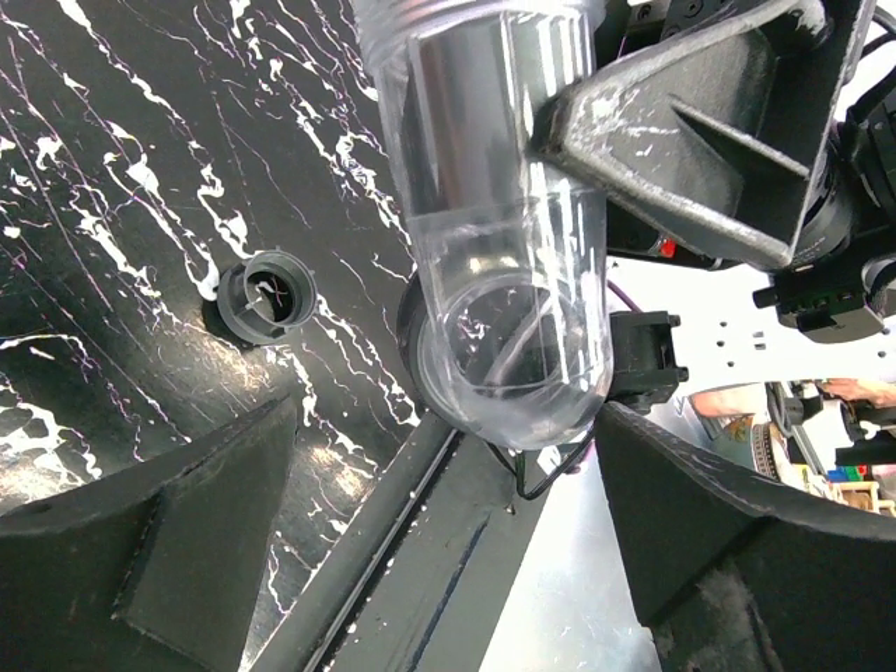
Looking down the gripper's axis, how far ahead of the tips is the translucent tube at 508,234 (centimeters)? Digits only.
0.8
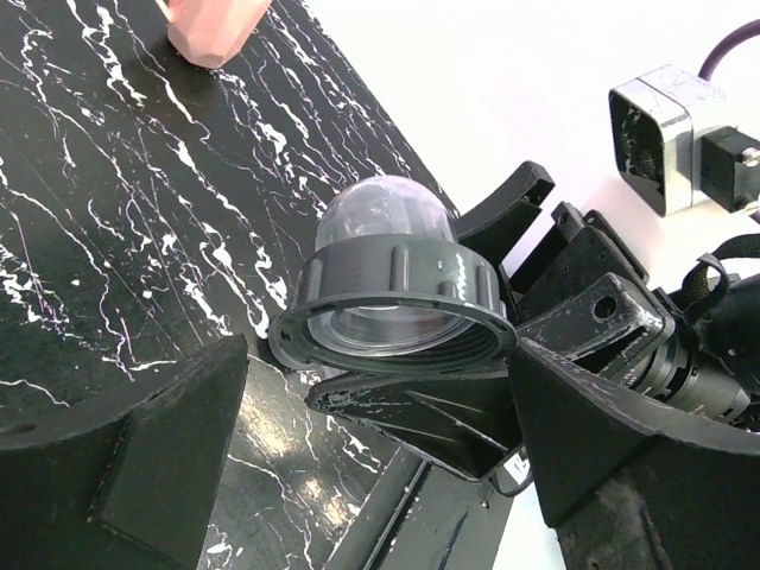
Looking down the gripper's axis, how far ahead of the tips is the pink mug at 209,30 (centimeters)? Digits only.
40.8
